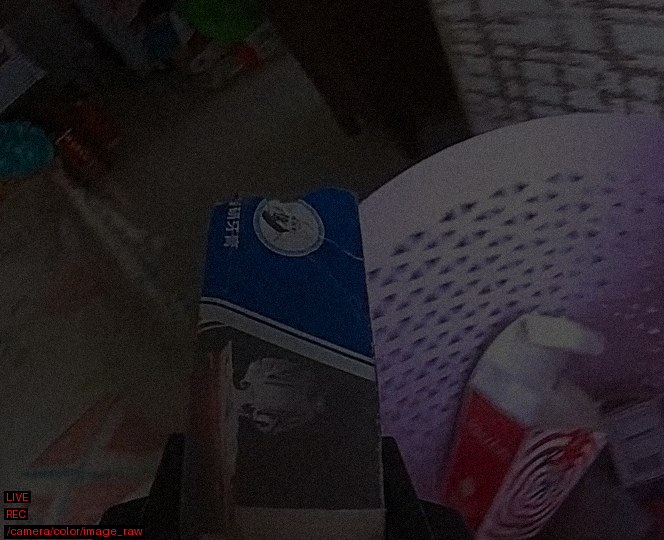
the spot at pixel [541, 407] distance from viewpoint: 11.9 in
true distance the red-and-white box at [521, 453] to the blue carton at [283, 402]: 9.5 in
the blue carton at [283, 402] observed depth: 4.0 in
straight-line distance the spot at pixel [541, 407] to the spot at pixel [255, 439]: 9.5 in
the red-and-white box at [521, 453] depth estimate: 11.9 in
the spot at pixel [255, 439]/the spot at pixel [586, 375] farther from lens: the spot at pixel [586, 375]
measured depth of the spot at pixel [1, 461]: 13.6 in
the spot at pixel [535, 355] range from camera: 12.6 in
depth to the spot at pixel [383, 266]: 12.0 in
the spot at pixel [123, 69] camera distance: 169.0 in
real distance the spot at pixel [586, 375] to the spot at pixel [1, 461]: 14.4 in
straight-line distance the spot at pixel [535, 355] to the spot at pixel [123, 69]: 179.9 in
